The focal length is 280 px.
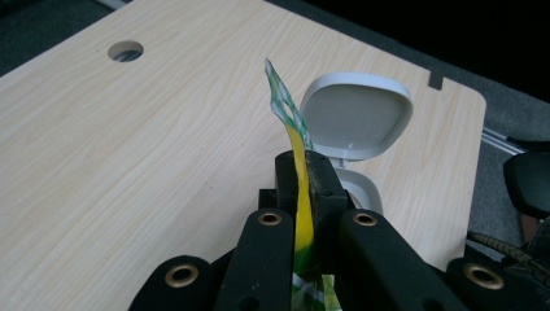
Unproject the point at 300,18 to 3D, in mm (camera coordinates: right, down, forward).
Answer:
(45, -245, 502)

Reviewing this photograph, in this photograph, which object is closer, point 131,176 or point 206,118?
point 131,176

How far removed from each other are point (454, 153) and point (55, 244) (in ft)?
1.564

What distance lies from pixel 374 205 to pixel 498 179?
4.016ft

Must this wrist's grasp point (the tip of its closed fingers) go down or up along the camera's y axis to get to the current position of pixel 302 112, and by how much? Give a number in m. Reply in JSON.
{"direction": "up", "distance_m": 0.037}

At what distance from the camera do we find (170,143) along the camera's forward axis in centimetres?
34.0

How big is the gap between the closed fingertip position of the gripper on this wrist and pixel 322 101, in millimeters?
90

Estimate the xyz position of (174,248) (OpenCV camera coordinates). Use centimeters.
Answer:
(-10.0, 9.2, 27.7)

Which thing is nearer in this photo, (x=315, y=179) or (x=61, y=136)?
(x=315, y=179)

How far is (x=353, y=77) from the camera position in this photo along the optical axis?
0.560 ft

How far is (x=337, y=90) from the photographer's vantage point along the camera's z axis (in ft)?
0.583

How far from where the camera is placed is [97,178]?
0.308m

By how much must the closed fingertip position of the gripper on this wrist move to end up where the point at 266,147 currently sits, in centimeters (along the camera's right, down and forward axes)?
(-2.0, -1.8, 23.9)

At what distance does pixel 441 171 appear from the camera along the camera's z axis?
36.2 centimetres

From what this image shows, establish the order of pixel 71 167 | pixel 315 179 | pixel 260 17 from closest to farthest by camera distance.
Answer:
1. pixel 315 179
2. pixel 71 167
3. pixel 260 17

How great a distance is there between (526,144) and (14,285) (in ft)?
5.330

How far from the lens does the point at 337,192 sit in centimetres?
8.3

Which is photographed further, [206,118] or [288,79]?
[288,79]

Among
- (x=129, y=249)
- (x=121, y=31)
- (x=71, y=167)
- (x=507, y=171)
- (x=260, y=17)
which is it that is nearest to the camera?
(x=129, y=249)

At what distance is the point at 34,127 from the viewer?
33.2cm

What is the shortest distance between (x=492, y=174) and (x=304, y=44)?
3.616 feet

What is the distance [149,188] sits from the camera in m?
0.307

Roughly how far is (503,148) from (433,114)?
1097 mm

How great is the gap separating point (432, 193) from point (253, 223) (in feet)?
1.113

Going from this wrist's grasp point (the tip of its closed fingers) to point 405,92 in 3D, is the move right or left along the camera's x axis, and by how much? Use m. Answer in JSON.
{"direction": "right", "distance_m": 0.071}

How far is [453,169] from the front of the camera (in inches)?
14.43

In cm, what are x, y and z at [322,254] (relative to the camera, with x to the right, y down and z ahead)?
(1.4, 2.9, 8.2)
